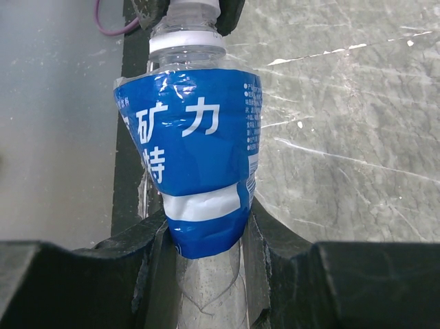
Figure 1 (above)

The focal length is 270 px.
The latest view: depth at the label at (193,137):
3.4 in
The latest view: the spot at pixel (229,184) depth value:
3.6 in
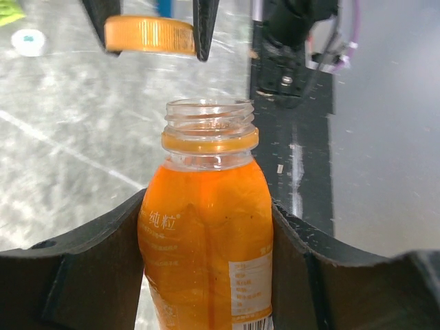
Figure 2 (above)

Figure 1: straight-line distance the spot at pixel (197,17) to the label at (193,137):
1.9 in
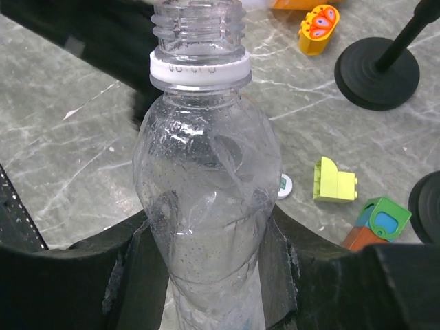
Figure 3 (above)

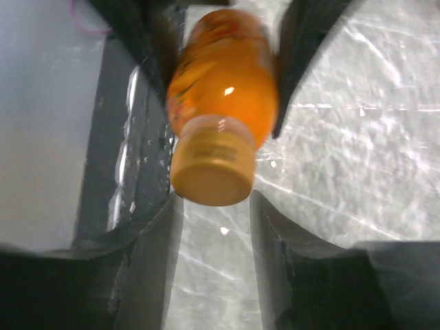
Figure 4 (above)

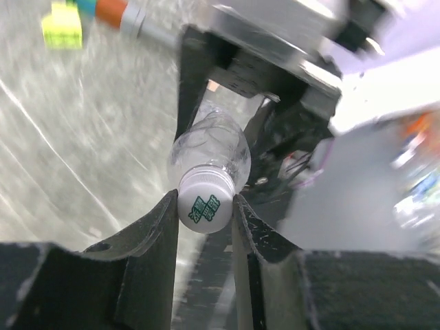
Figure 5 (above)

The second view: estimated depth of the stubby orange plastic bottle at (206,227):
3.8 in
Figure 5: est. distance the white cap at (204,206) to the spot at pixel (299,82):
3.4 in
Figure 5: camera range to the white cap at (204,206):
4.7 in
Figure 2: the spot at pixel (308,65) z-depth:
15.3 in
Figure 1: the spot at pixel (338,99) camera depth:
11.7 in
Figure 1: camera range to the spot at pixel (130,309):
2.7 in
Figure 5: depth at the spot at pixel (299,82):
5.8 in
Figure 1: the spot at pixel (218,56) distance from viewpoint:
4.2 in
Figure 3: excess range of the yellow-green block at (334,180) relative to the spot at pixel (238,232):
8.5 in
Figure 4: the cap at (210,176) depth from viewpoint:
4.7 in
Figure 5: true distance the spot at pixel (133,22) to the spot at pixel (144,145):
7.6 in
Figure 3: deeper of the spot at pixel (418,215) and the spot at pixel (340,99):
the spot at pixel (340,99)
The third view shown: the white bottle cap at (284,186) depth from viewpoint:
13.1 in
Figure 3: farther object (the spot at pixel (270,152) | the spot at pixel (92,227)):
the spot at pixel (92,227)
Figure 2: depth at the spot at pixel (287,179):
13.4 in
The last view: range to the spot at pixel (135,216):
14.3 in
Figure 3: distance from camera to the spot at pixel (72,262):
1.9 in
